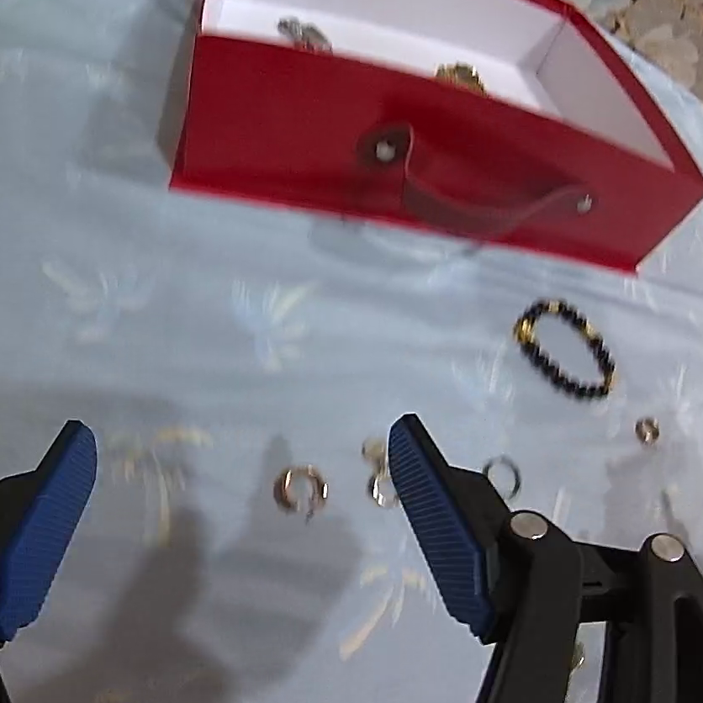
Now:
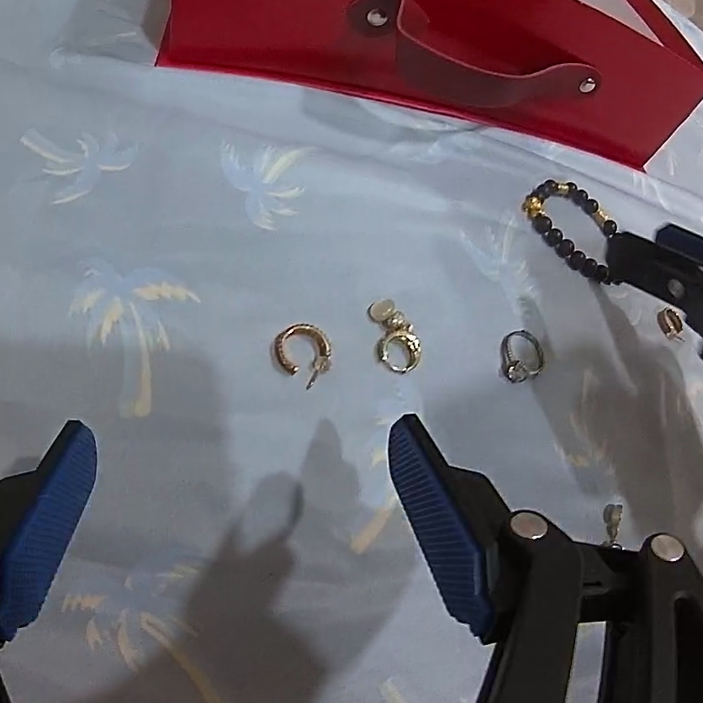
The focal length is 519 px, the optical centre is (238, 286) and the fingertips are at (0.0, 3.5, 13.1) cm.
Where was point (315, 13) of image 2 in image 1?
[327, 143]
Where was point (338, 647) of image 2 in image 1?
out of view
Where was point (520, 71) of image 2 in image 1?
[520, 199]
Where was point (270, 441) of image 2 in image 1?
[272, 565]
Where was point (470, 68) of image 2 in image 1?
[472, 206]
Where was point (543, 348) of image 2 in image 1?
[521, 471]
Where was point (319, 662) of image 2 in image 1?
out of view
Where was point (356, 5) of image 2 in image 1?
[366, 139]
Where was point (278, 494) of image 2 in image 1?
[277, 608]
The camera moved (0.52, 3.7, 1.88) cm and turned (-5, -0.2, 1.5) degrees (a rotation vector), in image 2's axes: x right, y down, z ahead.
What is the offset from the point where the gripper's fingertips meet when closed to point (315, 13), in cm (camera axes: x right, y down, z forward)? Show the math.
Match in image 1: (327, 143)
Lens distortion: too large to triangulate
Estimated depth ~ 21.3 cm
Right of the camera ~ 3.5 cm
Down from the camera ~ -12.6 cm
Offset = (right, down, depth) - fingertips = (3.5, -12.6, 21.3) - (0.0, 3.5, 13.1) = (3.5, -16.1, 8.2) cm
Between the fingers? no
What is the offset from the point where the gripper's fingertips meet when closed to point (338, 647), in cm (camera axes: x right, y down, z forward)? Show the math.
Match in image 1: out of view, so can't triangulate
Estimated depth ~ 12.1 cm
Right of the camera ~ 2.9 cm
Down from the camera ~ 10.4 cm
Offset = (right, down, depth) - fingertips = (2.9, 10.4, 12.1) - (0.0, 3.5, 13.1) = (2.9, 6.9, -1.0) cm
Between the fingers? no
